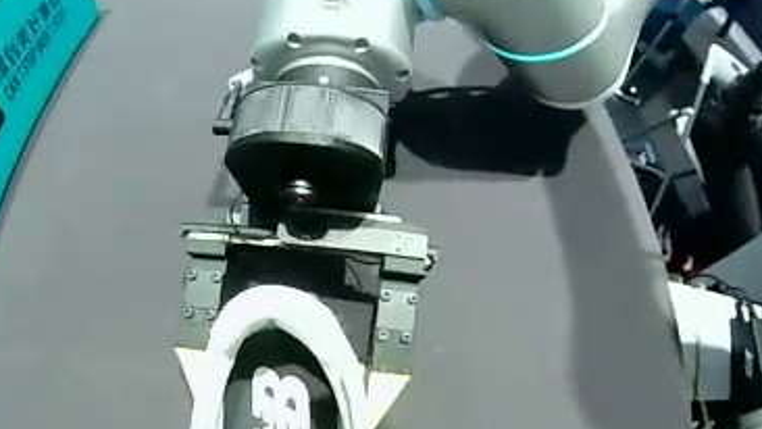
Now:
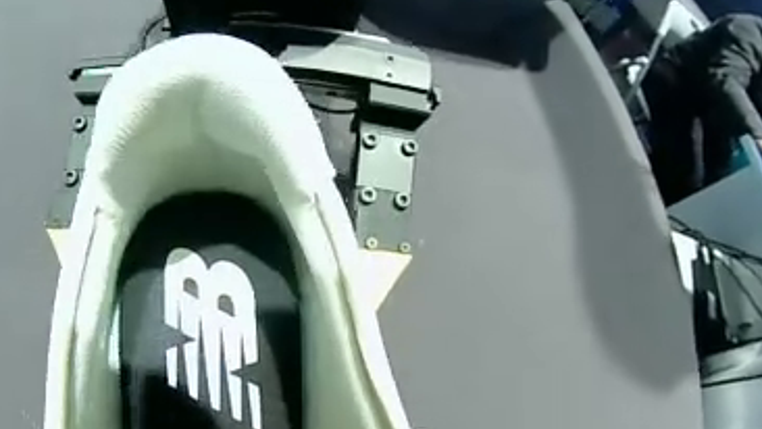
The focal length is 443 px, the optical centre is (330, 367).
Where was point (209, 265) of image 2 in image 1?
[281, 378]
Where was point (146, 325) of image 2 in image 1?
[240, 417]
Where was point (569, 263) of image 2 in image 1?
[563, 358]
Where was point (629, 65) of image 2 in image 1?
[677, 116]
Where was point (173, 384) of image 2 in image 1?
out of view
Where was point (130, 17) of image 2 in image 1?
[210, 149]
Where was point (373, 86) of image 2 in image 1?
[387, 257]
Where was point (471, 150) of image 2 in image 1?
[484, 268]
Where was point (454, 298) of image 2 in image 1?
[458, 394]
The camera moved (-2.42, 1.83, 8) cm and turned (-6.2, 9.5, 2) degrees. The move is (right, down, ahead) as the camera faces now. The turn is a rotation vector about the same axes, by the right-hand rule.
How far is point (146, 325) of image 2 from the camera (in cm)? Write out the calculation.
In image 1: (240, 417)
Lens distortion: too large to triangulate
Depth: about 12.9 cm
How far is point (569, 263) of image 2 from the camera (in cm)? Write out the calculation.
In image 1: (563, 358)
Lens distortion: too large to triangulate
Depth: about 23.3 cm
